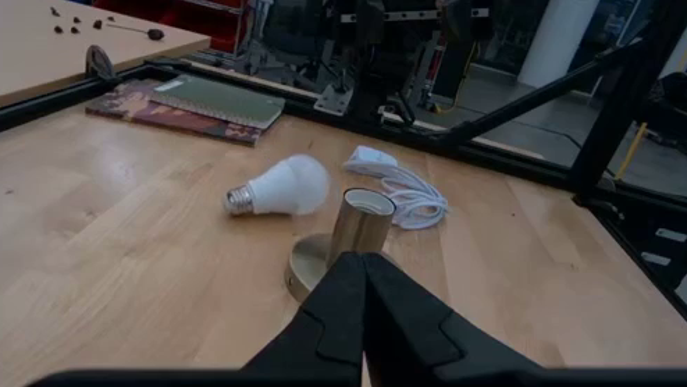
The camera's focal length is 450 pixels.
In this photo, of the point at (456, 78) and the point at (575, 290), the more distant one is the point at (456, 78).
In camera coordinates, the point at (403, 215) has a depth of 19.4 in.
Seen from the camera, the point at (409, 212) lies at a depth of 19.5 in.
The range from the camera to the point at (203, 178) is 18.6 in.
The depth of the point at (519, 68) is 182.0 in.
The estimated depth of the point at (175, 2) from the camera is 104.1 in.
